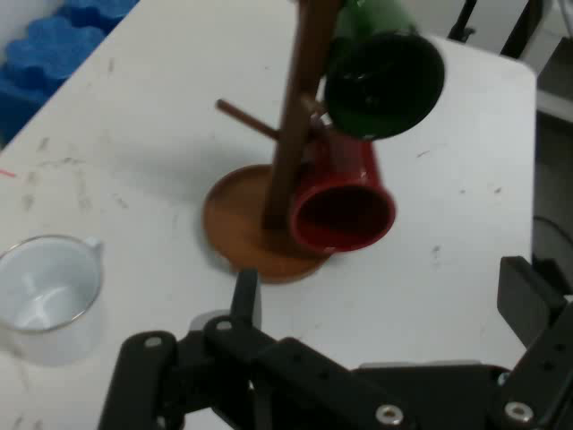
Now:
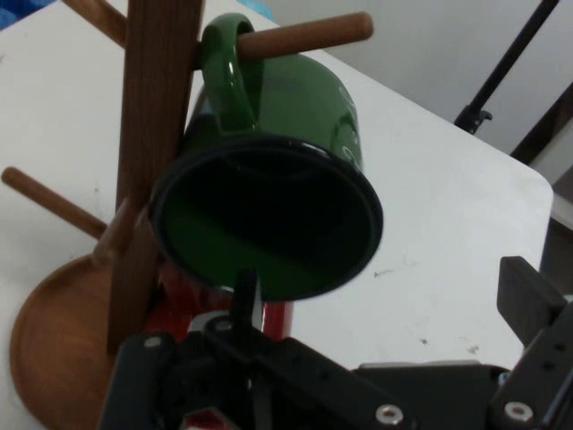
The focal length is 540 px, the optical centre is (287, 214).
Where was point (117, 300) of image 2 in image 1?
[276, 180]
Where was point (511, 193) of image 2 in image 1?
[504, 83]
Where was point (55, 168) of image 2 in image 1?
[180, 125]
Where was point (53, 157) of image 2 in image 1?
[175, 117]
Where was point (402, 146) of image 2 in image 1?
hidden
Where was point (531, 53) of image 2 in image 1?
out of view
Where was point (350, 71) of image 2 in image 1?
hidden
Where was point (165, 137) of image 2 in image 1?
[318, 57]
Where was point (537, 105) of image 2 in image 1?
[510, 14]
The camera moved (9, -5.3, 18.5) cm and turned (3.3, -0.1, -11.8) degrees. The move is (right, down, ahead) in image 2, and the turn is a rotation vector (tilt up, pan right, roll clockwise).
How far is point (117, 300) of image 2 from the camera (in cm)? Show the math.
Match in image 1: (276, 180)
Lens distortion: small
Without the rotation = (276, 180) rotated by (-3.3, 0.1, 11.8) degrees = (281, 209)
Shift in x = 281 - 117 = 164 px
Pixels from centre = 281 - 287 = -6 px
Depth = (focal length * move right - pixels from centre * move ahead) / shift = (540 * 9 - (-6) * 18.5) / 164 = (4860 - (-111)) / 164 = 4971 / 164 = 30.3 cm
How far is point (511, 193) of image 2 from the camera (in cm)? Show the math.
Match in image 1: (504, 83)
Lens distortion: small
Without the rotation = (504, 83) rotated by (-3.3, 0.1, 11.8) degrees = (522, 162)
Shift in y = 162 - 193 = -31 px
Pixels from centre = 162 - 214 = -52 px
Depth = (focal length * move down - pixels from centre * move ahead) / shift = (540 * (-5.3) - (-52) * 18.5) / (-31) = (-2862 - (-962)) / (-31) = -1900 / (-31) = 61.3 cm
